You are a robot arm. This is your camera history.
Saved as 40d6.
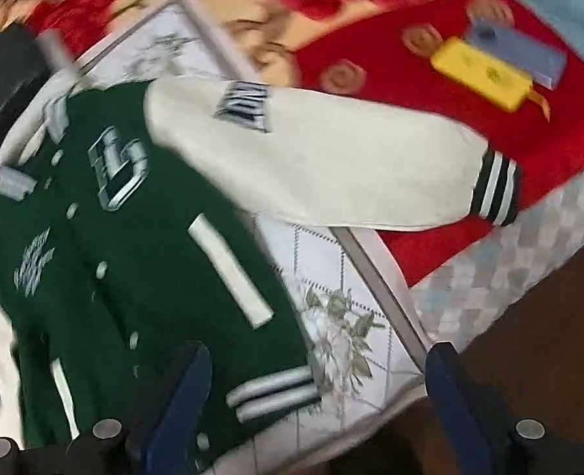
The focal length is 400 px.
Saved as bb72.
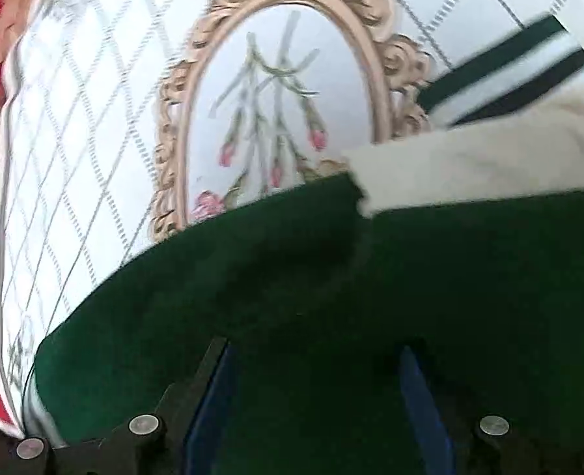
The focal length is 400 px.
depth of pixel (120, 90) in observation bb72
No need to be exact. 312 mm
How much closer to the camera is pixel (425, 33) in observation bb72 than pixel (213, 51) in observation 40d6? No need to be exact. 410 mm
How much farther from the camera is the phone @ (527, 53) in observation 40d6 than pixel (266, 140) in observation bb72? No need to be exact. 240 mm
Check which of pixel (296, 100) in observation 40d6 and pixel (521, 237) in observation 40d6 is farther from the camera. pixel (296, 100) in observation 40d6
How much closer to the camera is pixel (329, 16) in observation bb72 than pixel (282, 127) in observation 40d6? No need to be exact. 320 mm
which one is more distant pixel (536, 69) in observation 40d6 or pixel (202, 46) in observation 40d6 pixel (202, 46) in observation 40d6
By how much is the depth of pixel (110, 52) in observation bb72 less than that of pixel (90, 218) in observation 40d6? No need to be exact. 268 mm
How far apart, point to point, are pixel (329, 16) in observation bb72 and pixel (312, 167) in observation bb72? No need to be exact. 98 mm
